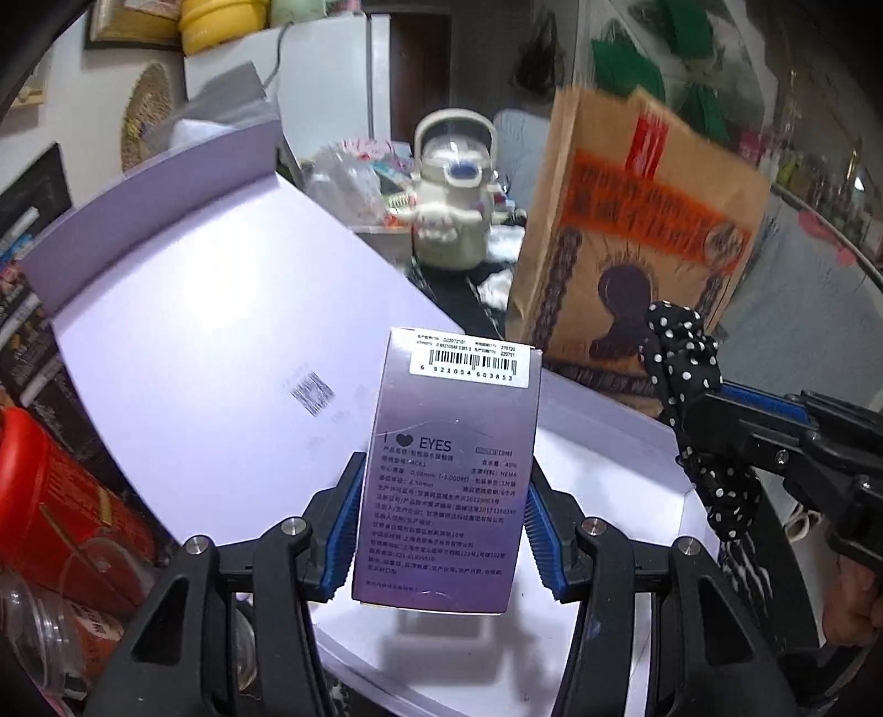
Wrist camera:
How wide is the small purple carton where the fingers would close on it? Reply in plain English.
Approximately 1.9 inches.

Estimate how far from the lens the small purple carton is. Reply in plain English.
Looks like 3.8 inches.

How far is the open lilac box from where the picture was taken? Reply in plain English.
5.9 inches or so.

